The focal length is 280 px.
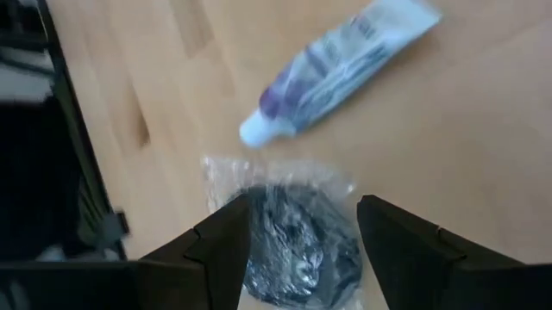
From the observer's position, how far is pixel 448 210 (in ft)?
0.43

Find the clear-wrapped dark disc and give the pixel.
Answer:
(297, 232)

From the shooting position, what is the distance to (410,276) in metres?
0.07

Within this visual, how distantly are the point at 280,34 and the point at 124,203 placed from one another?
23.2 cm

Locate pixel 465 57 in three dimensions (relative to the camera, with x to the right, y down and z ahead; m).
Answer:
(0.083, -0.044, 0.122)

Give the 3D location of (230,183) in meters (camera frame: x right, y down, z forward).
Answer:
(-0.034, 0.020, 0.204)

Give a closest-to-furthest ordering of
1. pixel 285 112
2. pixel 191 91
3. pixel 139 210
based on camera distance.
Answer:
pixel 285 112 → pixel 191 91 → pixel 139 210

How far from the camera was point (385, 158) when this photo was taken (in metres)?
0.14

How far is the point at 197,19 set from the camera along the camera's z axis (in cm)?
20.7

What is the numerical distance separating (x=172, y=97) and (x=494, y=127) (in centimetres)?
21.6

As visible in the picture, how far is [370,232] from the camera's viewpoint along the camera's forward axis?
9.5 centimetres

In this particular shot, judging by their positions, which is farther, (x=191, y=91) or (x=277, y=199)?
(x=191, y=91)

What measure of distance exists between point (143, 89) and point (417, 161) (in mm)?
230

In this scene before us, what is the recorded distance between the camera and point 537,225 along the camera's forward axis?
114mm

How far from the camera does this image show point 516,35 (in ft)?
0.37

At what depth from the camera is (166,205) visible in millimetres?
248

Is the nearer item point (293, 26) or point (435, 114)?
point (435, 114)

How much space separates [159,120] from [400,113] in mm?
195
